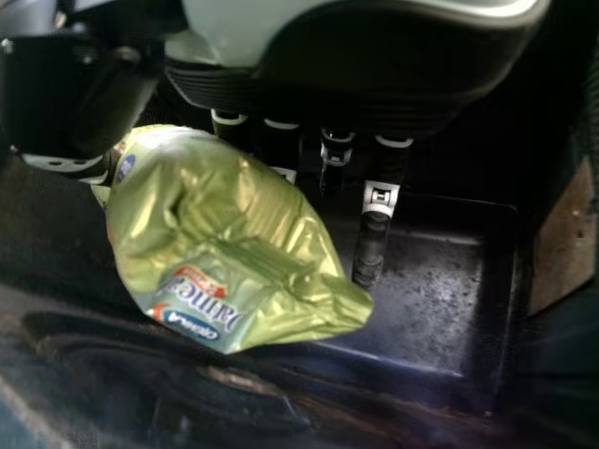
> Guess how far the spot at pixel column 1, row 153 is from the lens. [cm] Just the number.
19
> Tell me the distance from the viewpoint to the spot at pixel column 424, row 282. [cm] Just the number.
31
> The spot at pixel column 587, row 246 is how far from the camera? [cm] Just the number.
12
> Which sits in front relative to the camera, the spot at pixel column 406, row 246 or the spot at pixel column 51, row 201?
spot at pixel column 51, row 201
> Say which is more distant from the camera: the spot at pixel column 568, row 364 or the spot at pixel column 343, row 383.
spot at pixel column 343, row 383
